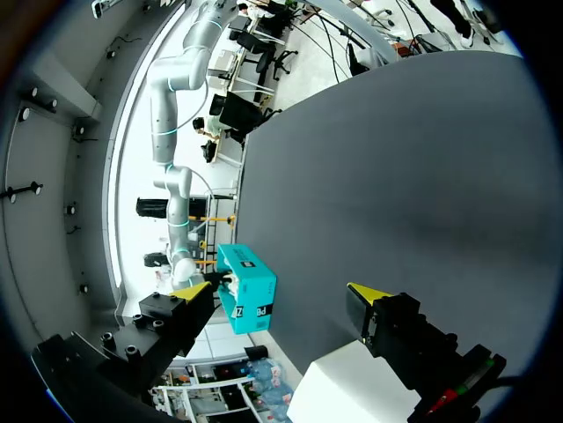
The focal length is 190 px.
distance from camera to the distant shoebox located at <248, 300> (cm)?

65.1 cm

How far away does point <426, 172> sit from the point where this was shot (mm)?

254 mm

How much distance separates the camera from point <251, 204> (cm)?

99.0 cm

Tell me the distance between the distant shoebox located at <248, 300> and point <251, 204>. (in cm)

51.3 cm

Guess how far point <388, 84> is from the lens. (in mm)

299 mm

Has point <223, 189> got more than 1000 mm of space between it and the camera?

yes

